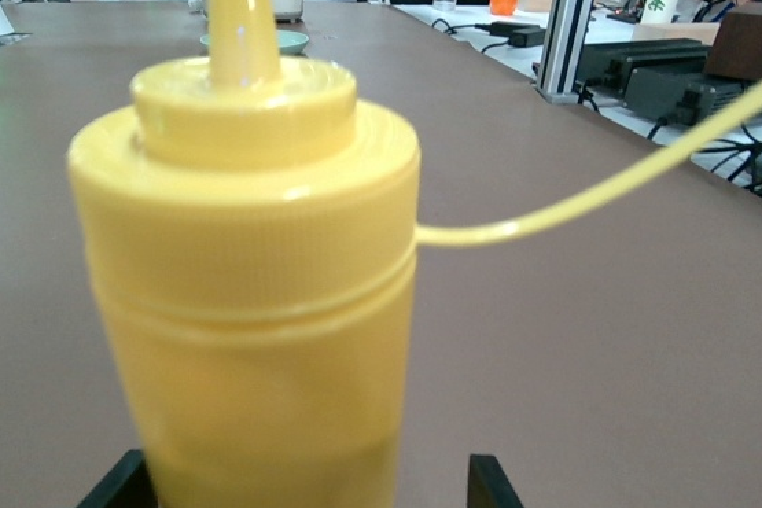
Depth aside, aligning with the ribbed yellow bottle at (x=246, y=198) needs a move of 1 cm left and 8 cm up.
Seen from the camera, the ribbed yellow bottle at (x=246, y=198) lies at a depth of 8 cm.
